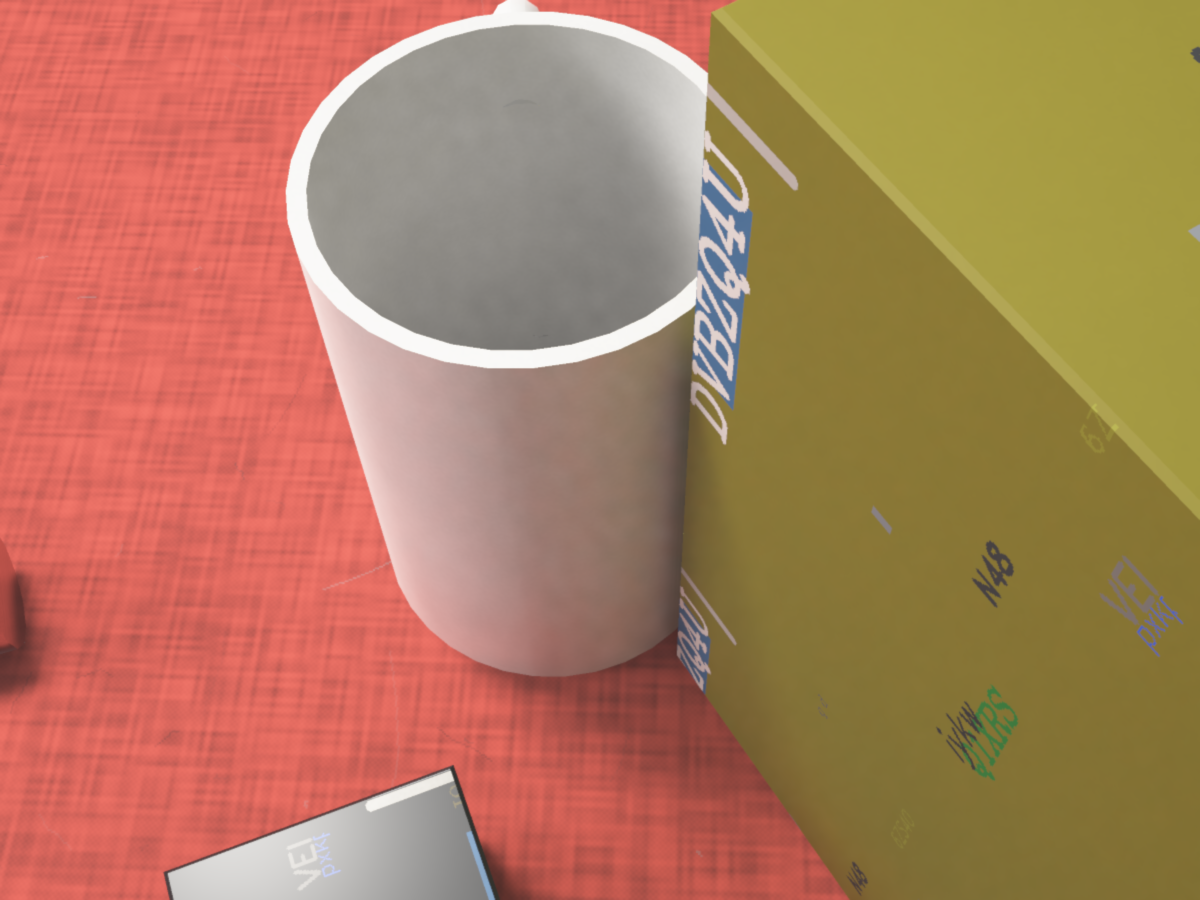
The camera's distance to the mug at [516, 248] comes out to 29.0 centimeters.
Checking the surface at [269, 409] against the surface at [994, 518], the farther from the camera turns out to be the surface at [269, 409].
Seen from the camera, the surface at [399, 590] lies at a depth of 30.9 centimeters.
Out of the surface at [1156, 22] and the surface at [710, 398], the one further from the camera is the surface at [710, 398].
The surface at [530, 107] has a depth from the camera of 25.8 centimeters.
